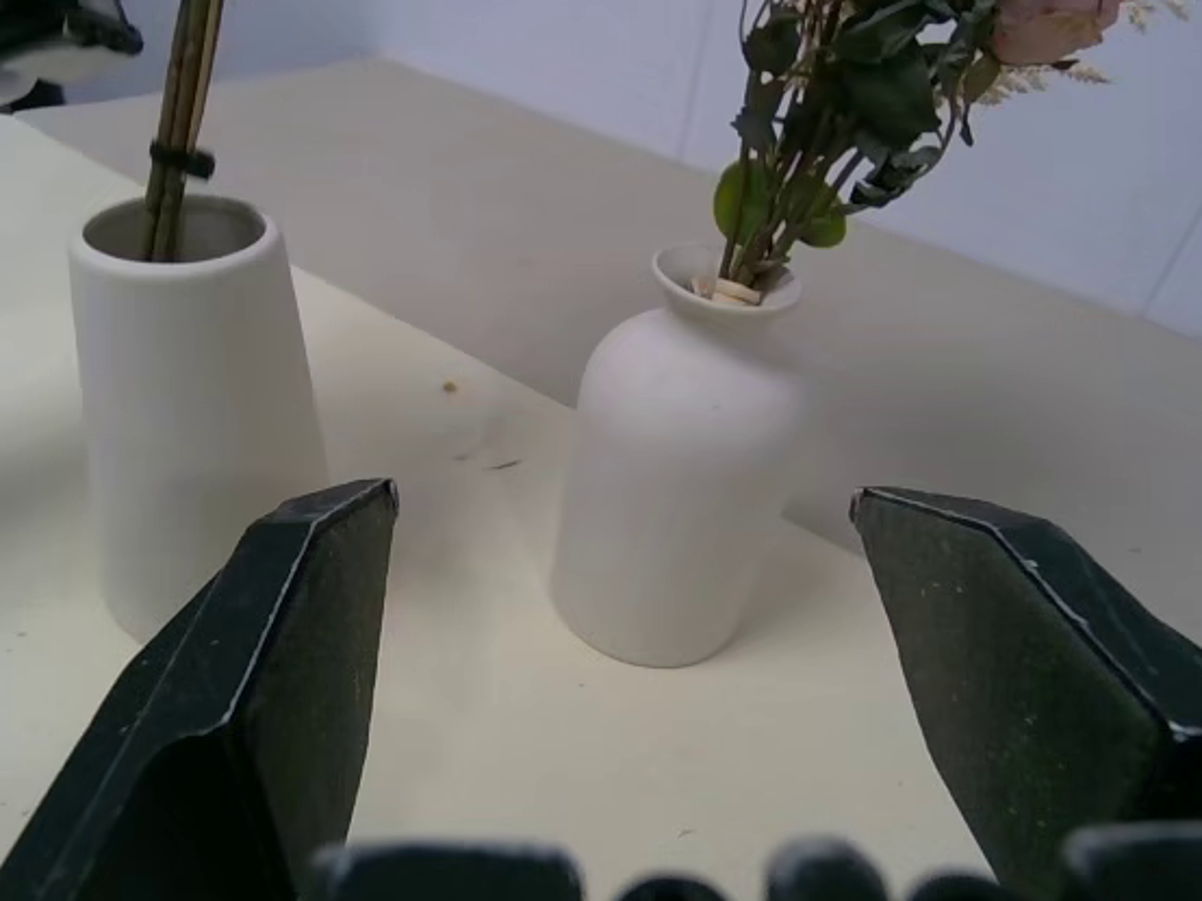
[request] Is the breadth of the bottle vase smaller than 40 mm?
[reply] Nope
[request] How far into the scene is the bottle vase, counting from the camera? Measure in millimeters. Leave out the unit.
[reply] 260
